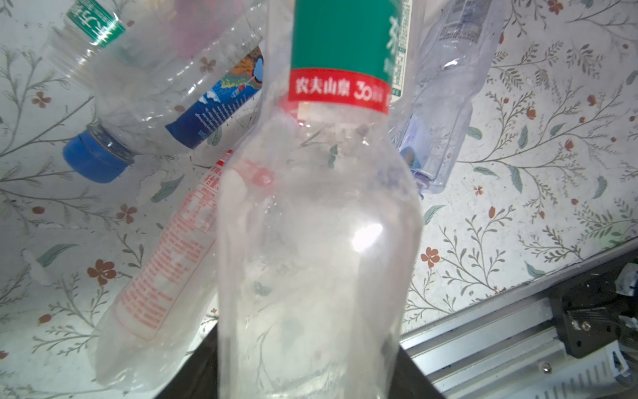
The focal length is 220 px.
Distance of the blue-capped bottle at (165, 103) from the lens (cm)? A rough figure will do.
13 centimetres.
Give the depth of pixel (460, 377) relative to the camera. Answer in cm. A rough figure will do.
22 centimetres.
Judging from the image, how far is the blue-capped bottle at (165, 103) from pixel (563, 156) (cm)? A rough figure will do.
38 centimetres.
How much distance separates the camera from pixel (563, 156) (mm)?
239 millimetres.
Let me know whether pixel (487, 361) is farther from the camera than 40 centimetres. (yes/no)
No.
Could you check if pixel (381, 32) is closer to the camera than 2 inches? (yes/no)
No.
